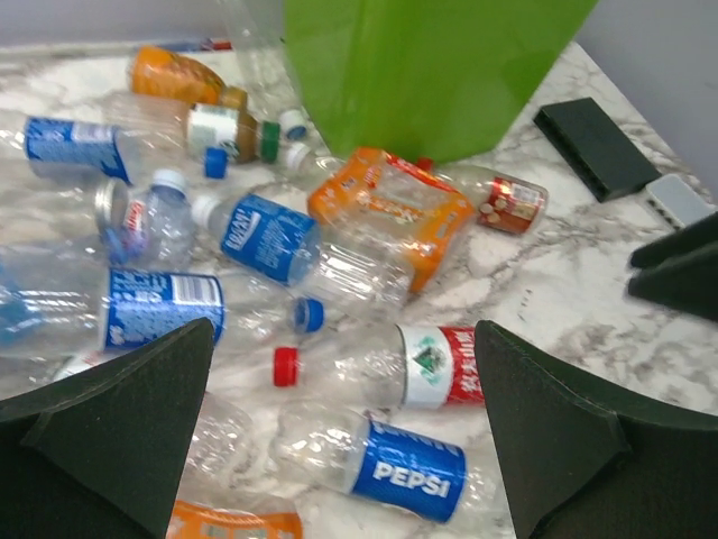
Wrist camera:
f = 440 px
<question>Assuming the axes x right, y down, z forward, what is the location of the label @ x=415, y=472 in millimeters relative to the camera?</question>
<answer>[37, 138, 306]</answer>
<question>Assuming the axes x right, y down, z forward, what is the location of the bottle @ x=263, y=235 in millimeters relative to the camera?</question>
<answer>[-85, -34, 375]</answer>
